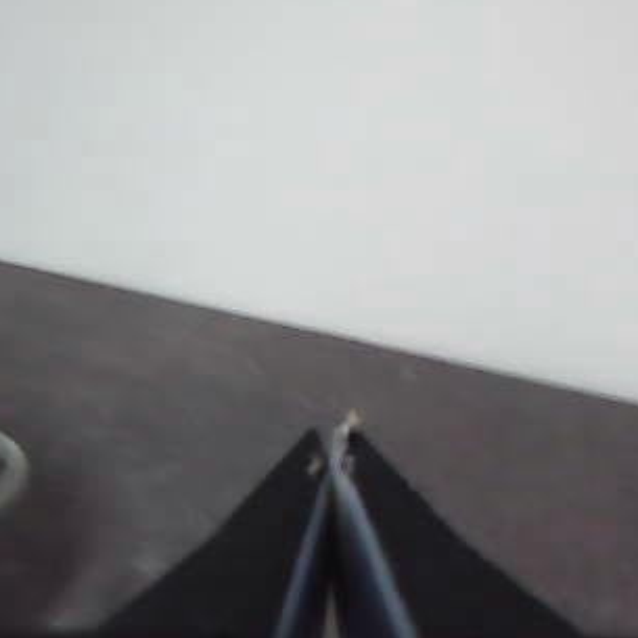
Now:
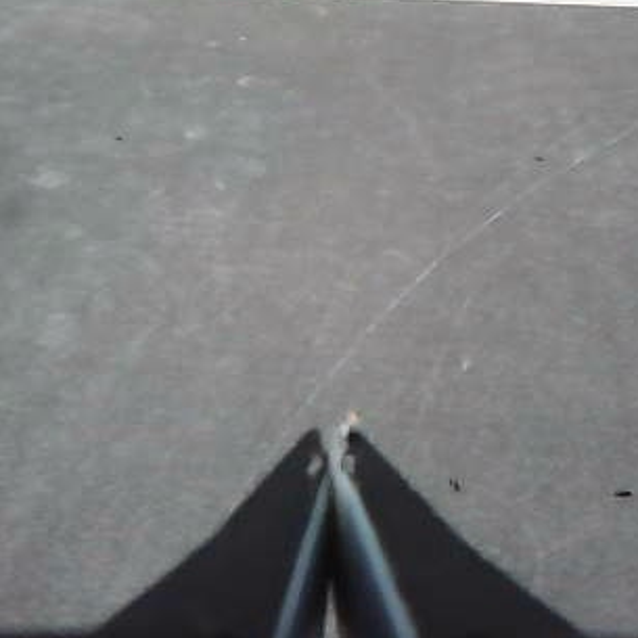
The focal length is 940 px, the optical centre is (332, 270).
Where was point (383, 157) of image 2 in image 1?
hidden
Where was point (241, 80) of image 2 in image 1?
hidden
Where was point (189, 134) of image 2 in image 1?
hidden
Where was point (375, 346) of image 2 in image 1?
out of view
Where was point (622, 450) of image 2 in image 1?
out of view
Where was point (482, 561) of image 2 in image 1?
on the gripper
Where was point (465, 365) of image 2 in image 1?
out of view
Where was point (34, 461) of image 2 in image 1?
out of view
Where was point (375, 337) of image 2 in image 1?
out of view
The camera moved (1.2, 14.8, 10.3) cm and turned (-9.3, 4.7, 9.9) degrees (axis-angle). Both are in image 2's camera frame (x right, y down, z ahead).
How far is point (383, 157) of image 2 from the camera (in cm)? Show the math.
Same point in image 1: hidden, so can't triangulate
Estimated depth ~ 49.6 cm
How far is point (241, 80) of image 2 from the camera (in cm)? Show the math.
Same point in image 1: hidden, so can't triangulate
Estimated depth ~ 58.4 cm
